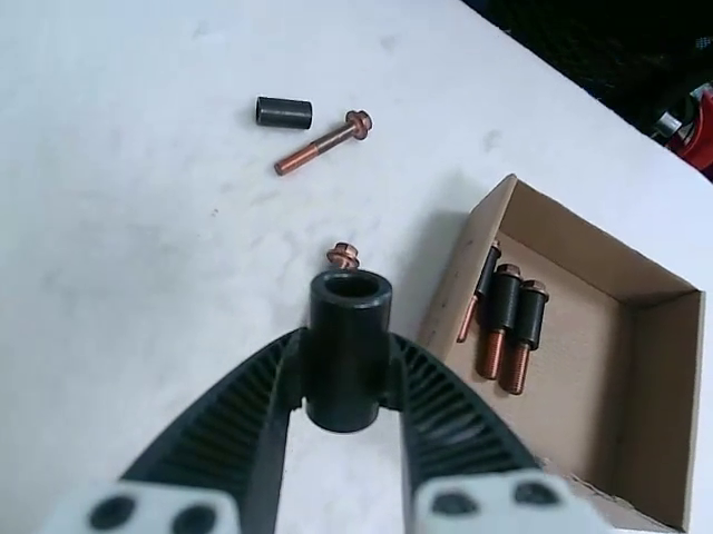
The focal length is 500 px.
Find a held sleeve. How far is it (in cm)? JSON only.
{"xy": [351, 317], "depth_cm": 11.6}
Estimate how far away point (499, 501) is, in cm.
7.6
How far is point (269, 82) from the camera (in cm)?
36.6
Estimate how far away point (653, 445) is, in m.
0.310
